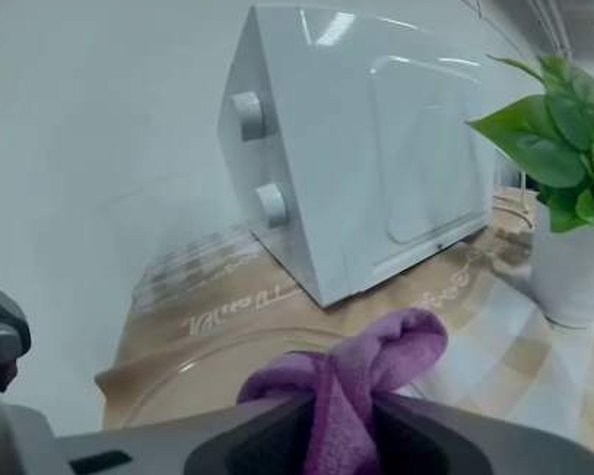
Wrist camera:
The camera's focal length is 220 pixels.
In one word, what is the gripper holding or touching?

Cloth

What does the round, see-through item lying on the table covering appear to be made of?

Clear glass or plastic

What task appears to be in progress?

The robot appears to be using a purple towel to wipe something near a white appliance.

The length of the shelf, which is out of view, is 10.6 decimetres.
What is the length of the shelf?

The length of the shelf is 10.6 decimetres.

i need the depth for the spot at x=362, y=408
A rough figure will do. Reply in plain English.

It's about 70mm away.

